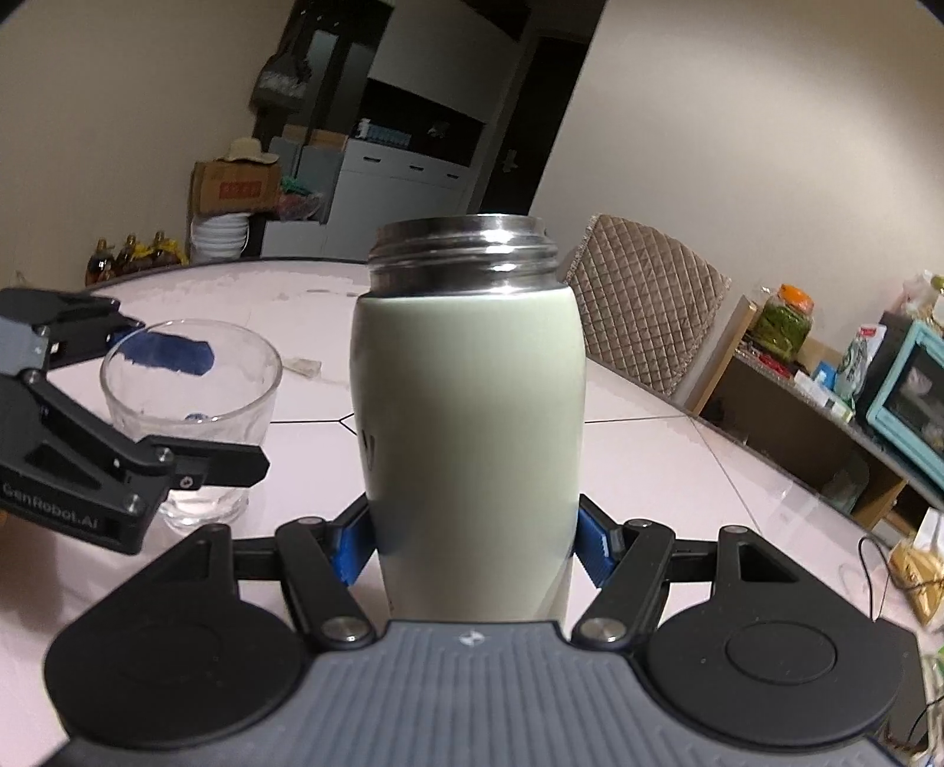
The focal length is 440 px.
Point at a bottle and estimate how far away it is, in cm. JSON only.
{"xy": [466, 342], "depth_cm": 8.1}
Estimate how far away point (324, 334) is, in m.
0.406
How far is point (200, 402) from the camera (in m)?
0.197
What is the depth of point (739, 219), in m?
1.002
